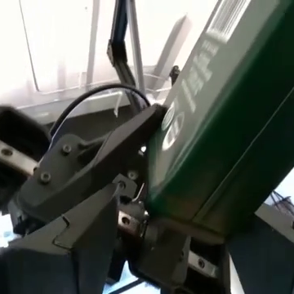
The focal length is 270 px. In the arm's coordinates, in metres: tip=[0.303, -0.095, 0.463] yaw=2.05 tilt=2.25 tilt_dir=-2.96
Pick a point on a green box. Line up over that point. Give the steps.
Green box: at (248, 106)
Where the gripper would land: (168, 196)
Gap right in the image ≈ 0.017 m
Gap up in the image ≈ -0.057 m (measured in the arm's xy plane; from this camera angle, the point appears above the landing spot)
Image right, in the arm's axes = (cos(yaw), sin(yaw)) = (cos(2.05), sin(2.05)) = (-0.461, 0.887)
Image up, in the arm's axes = (-sin(yaw), cos(yaw)) = (-0.887, -0.461)
Move = gap right × image right + gap up × image up = 0.017 × (-0.461, 0.887) + (-0.057) × (-0.887, -0.461) = (0.043, 0.041) m
Goal = tip + move = (0.303, -0.095) + (0.043, 0.041) = (0.346, -0.054) m
Length of the move = √(0.043² + 0.041²) = 0.059 m
Lined up before the move (within 0.02 m)? 0.059 ≥ 0.02, so no
